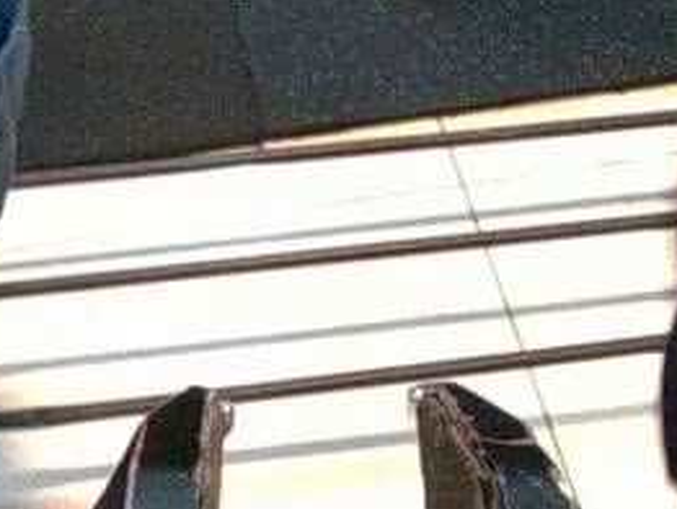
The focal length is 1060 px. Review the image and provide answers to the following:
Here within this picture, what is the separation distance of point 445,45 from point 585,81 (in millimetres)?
146

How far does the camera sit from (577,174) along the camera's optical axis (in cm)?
102.9

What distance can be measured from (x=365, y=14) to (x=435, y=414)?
107.4cm

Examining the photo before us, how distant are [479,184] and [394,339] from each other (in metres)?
0.186

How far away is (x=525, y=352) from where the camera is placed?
892 millimetres

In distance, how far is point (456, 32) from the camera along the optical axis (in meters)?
1.128

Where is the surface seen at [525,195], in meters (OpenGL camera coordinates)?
(0.174, 0.055, -1.006)

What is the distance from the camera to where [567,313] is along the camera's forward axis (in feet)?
3.102

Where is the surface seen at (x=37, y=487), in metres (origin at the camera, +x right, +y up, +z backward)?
(-0.246, -0.191, -0.846)

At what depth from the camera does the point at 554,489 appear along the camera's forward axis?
3.38 inches

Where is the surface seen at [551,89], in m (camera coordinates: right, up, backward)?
(0.212, 0.165, -1.086)

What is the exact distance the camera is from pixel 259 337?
0.918m

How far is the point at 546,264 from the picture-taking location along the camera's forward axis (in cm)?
97.7

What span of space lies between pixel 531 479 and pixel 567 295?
2.909 feet

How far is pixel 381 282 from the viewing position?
0.954 m

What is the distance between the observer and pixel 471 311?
36.84 inches

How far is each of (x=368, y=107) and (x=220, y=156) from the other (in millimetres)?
159
